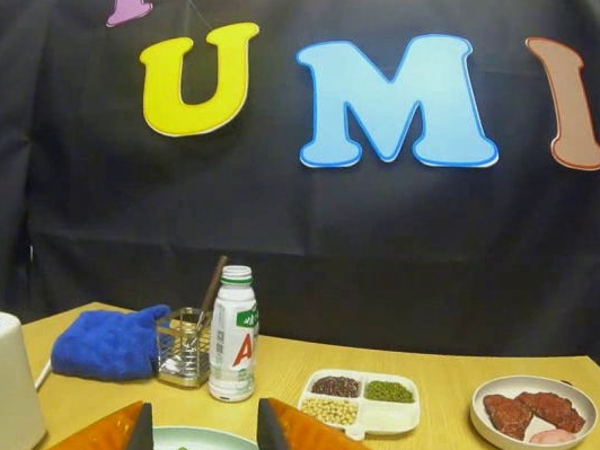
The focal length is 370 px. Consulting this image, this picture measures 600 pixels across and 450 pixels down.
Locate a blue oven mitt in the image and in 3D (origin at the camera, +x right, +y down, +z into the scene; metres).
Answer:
(107, 342), at (-0.274, 0.196, 0.458)

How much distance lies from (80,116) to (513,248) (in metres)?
1.09

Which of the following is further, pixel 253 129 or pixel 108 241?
pixel 108 241

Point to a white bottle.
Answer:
(234, 335)

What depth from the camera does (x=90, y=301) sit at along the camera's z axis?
0.86 meters

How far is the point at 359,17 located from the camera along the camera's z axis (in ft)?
2.17

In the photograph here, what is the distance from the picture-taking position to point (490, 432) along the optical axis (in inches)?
12.92

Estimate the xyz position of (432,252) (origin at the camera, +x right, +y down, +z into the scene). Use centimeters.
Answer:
(24.0, 4.9, 63.2)

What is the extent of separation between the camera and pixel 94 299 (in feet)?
2.81

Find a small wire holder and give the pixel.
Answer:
(182, 345)

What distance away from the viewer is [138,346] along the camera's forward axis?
0.47 meters

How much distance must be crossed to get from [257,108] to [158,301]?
54.5 cm

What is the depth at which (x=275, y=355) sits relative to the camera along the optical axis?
61.7cm

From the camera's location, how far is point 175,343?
1.587 ft

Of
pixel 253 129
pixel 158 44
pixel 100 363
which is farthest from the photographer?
pixel 158 44

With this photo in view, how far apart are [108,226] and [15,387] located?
670mm

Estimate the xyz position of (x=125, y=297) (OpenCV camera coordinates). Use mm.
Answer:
(-427, 204, 824)

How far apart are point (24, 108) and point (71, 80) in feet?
0.68

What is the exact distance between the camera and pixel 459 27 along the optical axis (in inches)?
23.65

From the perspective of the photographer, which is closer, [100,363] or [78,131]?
[100,363]
